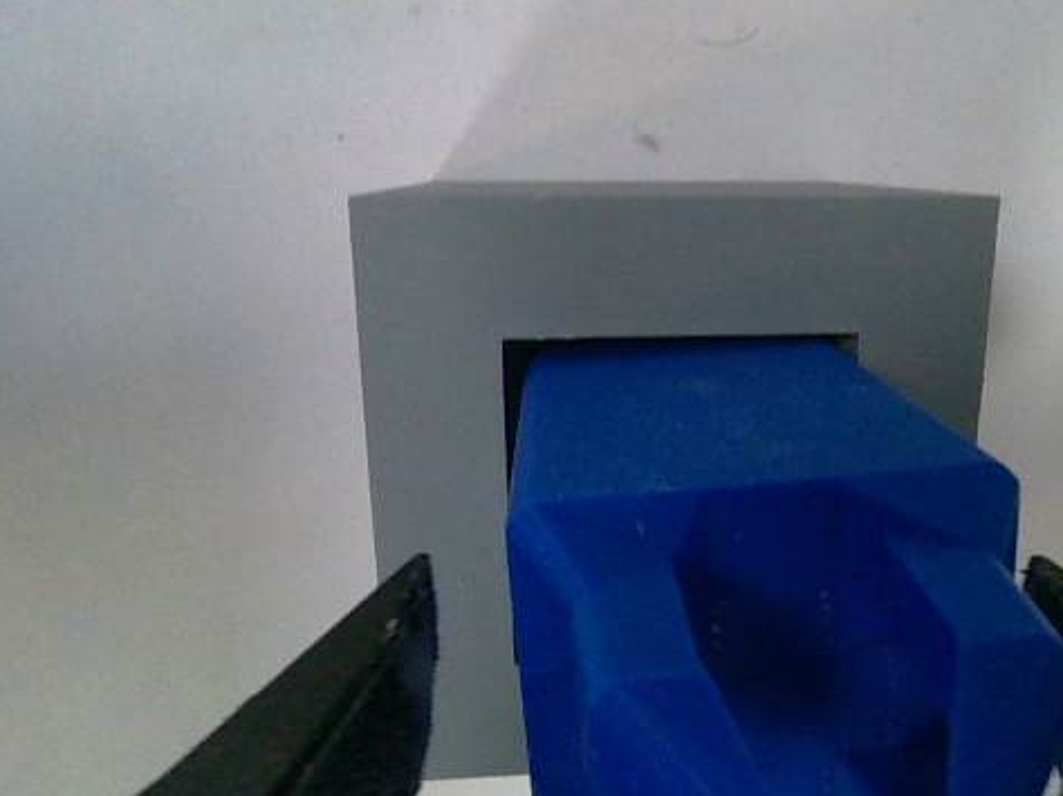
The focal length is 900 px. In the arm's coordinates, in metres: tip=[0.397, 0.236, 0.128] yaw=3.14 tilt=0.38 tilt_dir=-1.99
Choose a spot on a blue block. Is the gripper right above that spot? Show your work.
Blue block: pixel (799, 682)
Spot straight below the gripper: (708, 578)
Error right in the image ≈ 0.004 m
Error up in the image ≈ -0.002 m
Image right, in the arm's axes = (cos(yaw), sin(yaw)) = (cos(3.14), sin(3.14)) = (-1.000, 0.002)
Image up, in the arm's axes = (-sin(yaw), cos(yaw)) = (-0.002, -1.000)
Move = error right * image right + error up * image up = 0.004 * (-1.000, 0.002) + (-0.002) * (-0.002, -1.000) = (-0.004, 0.002) m
Target = tip + move = (0.397, 0.236) + (-0.004, 0.002) = (0.393, 0.238) m
Length of the move = sqrt((-0.004)^2 + 0.002^2) = 0.004 m
Lined up (within 0.02 m)? 0.004 < 0.02, so yes
